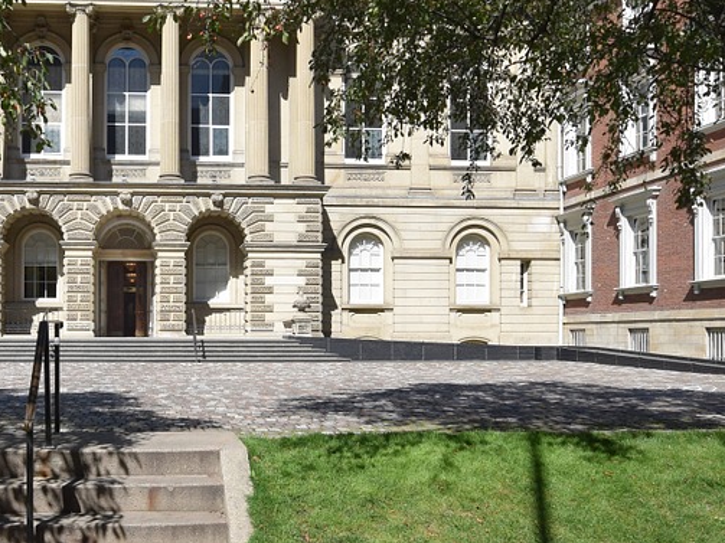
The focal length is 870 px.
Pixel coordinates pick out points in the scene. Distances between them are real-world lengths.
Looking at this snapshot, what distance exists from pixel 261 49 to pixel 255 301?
28.7 feet

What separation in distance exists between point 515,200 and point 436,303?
188 inches

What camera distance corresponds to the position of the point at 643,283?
27.9m

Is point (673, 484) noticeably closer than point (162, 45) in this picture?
Yes

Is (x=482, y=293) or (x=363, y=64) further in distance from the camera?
(x=482, y=293)

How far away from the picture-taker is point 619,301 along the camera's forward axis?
95.4ft

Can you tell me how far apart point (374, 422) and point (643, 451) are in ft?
10.5

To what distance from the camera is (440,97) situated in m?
10.3

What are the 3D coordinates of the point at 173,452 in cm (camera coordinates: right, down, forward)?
(-164, 157, 722)

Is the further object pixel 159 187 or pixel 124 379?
pixel 159 187

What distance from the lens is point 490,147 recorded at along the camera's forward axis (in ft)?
40.1

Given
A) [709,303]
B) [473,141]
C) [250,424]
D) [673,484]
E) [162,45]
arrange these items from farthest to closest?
1. [162,45]
2. [709,303]
3. [473,141]
4. [250,424]
5. [673,484]

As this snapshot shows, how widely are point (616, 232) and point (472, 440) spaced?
73.2 feet

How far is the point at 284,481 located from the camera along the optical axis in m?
7.00

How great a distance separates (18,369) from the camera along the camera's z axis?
19.6 metres

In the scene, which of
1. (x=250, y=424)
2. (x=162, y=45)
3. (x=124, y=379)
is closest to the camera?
(x=250, y=424)

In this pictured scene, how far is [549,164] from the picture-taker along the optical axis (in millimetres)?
34665

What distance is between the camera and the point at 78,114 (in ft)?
93.1

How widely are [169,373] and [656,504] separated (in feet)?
41.9

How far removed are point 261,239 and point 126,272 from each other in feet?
16.8

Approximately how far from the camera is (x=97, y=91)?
98.6 ft

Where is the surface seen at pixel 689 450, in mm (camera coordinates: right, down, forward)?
(2731, 1565, 8082)

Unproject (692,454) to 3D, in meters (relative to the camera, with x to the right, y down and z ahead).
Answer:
(2.71, 1.58, 7.96)
